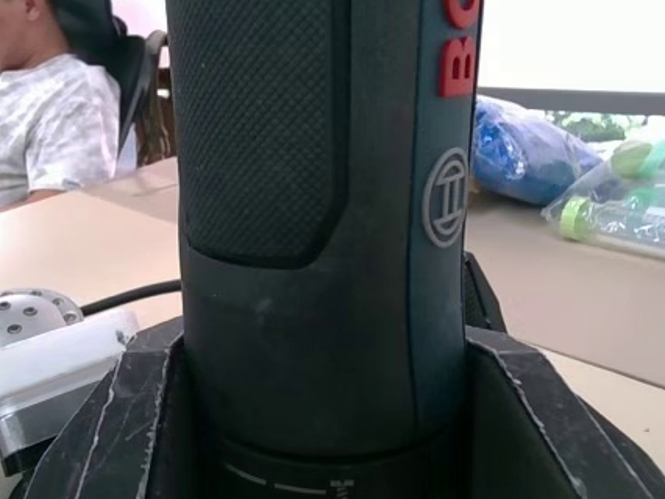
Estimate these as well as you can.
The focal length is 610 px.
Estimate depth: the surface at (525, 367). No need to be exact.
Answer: Around 8 cm.
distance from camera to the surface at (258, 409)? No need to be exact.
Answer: Around 7 cm.
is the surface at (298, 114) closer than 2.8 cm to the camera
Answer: No.
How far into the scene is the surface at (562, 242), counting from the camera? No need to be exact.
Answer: Around 54 cm.
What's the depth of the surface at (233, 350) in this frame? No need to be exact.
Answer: Around 7 cm.
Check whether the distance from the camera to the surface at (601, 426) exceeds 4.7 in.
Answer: No.
